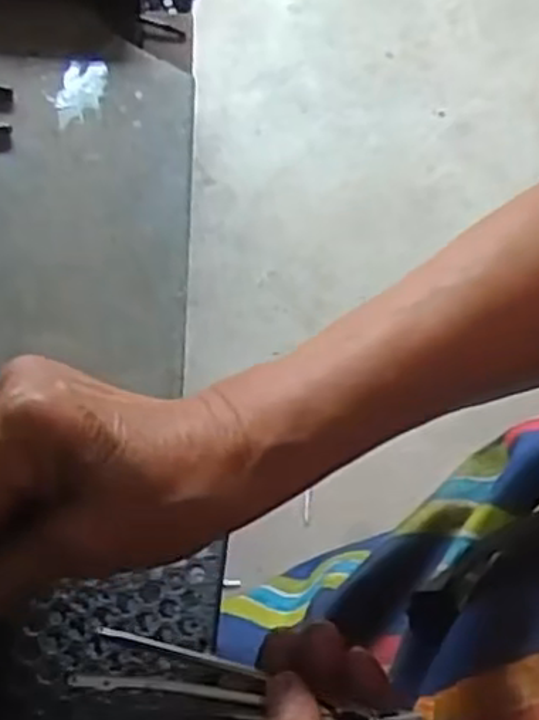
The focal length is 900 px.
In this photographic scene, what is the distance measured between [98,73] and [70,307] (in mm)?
201

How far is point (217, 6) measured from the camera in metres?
1.511

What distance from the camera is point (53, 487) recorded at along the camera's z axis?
27.3 centimetres

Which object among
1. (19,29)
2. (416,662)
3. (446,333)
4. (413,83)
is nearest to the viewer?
(446,333)

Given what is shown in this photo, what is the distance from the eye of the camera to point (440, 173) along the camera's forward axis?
1.347m

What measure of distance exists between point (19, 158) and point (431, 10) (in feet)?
3.813

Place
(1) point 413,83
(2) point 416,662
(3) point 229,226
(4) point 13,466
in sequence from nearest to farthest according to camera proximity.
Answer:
(4) point 13,466 → (2) point 416,662 → (3) point 229,226 → (1) point 413,83

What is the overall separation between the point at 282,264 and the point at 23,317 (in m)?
0.719

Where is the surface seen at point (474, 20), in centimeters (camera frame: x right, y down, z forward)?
(33.9, -56.4, 156.3)

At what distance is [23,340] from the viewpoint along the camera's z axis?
52.4cm

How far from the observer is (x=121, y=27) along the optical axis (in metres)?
0.677

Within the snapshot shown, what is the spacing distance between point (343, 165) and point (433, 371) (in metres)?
1.085

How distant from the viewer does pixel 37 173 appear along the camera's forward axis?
23.40 inches

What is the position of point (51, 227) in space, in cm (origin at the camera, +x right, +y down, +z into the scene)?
(-14.1, -8.4, 57.5)

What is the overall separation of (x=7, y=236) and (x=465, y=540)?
33.8 cm

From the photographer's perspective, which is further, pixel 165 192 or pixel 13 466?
pixel 165 192

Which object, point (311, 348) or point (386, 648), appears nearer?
point (311, 348)

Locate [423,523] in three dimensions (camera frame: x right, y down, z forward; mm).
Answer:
(77, 82, 450)

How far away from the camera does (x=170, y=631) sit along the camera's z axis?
0.355 meters

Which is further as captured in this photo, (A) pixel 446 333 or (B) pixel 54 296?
(B) pixel 54 296

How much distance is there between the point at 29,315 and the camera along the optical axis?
0.533 meters

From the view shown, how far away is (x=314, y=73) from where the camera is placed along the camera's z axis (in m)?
1.474

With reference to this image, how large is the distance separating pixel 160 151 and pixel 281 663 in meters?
0.390
